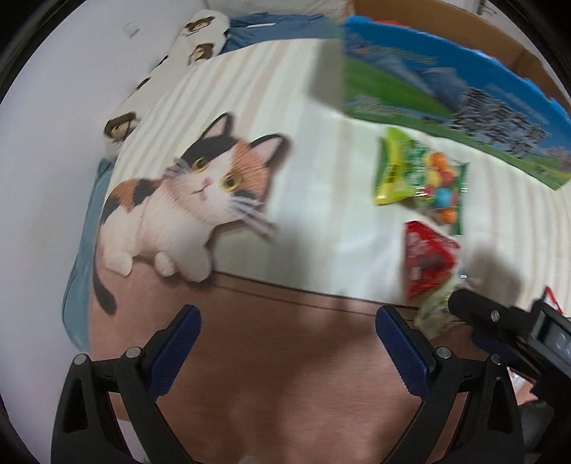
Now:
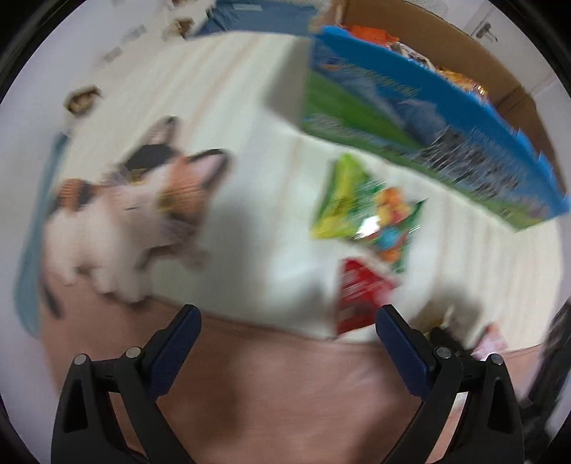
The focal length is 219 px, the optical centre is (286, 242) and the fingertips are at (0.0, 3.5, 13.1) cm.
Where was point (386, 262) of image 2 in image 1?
[445, 223]
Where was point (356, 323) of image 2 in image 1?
[425, 282]
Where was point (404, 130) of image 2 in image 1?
[435, 99]
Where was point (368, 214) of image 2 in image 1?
[420, 175]
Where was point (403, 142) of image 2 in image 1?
[437, 111]
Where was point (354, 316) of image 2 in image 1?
[421, 277]
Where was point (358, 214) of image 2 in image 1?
[412, 175]
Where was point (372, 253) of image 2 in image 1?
[431, 214]
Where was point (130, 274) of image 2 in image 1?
[195, 254]
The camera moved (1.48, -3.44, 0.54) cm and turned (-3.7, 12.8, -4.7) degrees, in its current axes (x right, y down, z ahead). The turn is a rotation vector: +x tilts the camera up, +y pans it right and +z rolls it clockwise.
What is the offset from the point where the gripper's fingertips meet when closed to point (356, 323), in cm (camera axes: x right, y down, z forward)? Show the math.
Same point in image 1: (425, 282)
Lens distortion: large, but it has little effect on this depth
Without the rotation = (425, 282) rotated by (3.7, -12.8, 4.7) degrees = (360, 272)
Parallax in y = 272 - 323 = -51 px
Pixels from centre = 272 - 242 = 30 px
Depth = (focal length * move down - pixels from centre * move ahead) / parallax = (219 * (-3.44) - 30 * 0.54) / (-51) = (-753.36 - 16.2) / (-51) = -769.56 / (-51) = 15.1 cm
Right of the camera ≈ 5.2 cm
Down from the camera ≈ 6.1 cm
From the fingertips = (right, down, depth) - fingertips = (5.2, 6.1, 15.1) - (0.0, 3.5, 13.1) = (5.2, 2.6, 2.0) cm
Would closing now pinch that exact spot? no
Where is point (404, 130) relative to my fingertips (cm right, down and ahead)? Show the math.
Same point in image 1: (435, 99)
Lens distortion: too large to triangulate
Estimated depth ≈ 13.7 cm
Right of the camera ≈ 9.2 cm
Down from the camera ≈ -8.7 cm
From the fingertips = (right, down, depth) - fingertips = (9.2, -8.7, 13.7) - (0.0, 3.5, 13.1) = (9.2, -12.2, 0.6) cm
Would closing now pinch that exact spot? no
